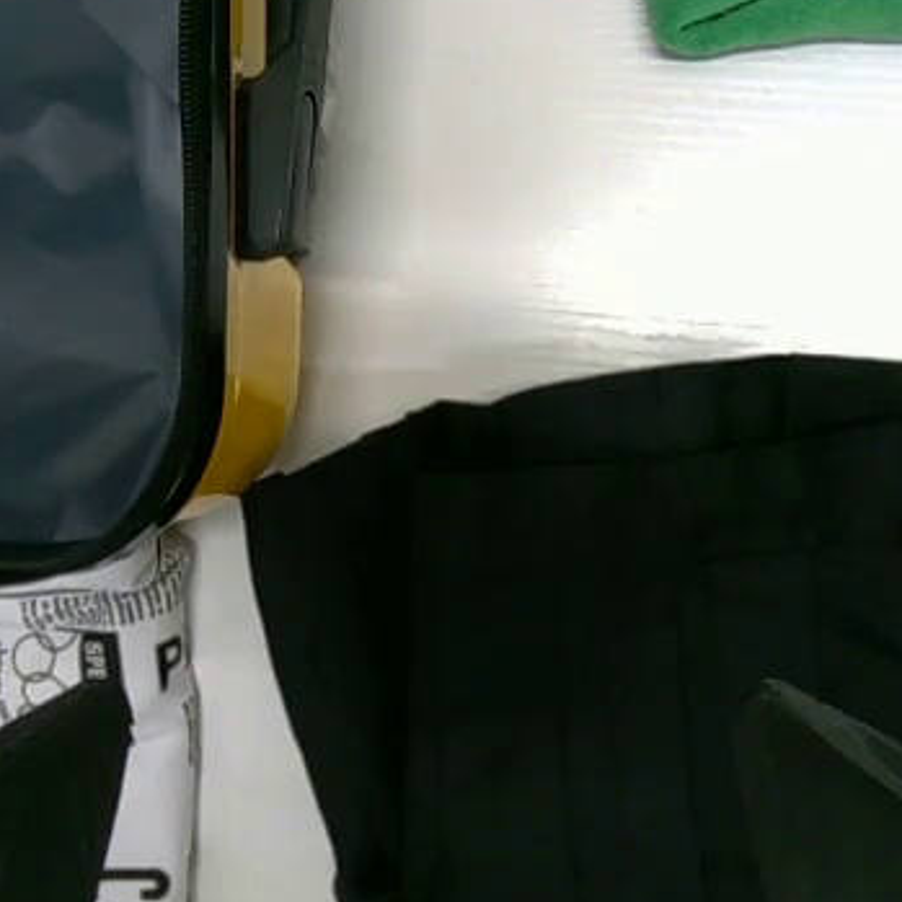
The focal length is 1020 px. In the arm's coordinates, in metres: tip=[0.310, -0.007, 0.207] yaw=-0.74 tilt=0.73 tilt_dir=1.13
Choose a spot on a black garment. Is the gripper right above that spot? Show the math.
Black garment: pixel (528, 598)
Going straight down, the gripper lands at: (580, 525)
Offset right in the image ≈ -0.017 m
Offset up in the image ≈ -0.023 m
Image right, in the arm's axes = (cos(yaw), sin(yaw)) = (cos(-0.74), sin(-0.74)) = (0.738, -0.674)
Image up, in the arm's axes = (-sin(yaw), cos(yaw)) = (0.674, 0.738)
Move = offset right × image right + offset up × image up = -0.017 × (0.738, -0.674) + (-0.023) × (0.674, 0.738) = (-0.028, -0.006) m
Target = tip + move = (0.310, -0.007) + (-0.028, -0.006) = (0.282, -0.013) m
Distance to move = √((-0.028)² + (-0.006)²) = 0.029 m
Lined up (within 0.02 m)? 0.029 ≥ 0.02, so no
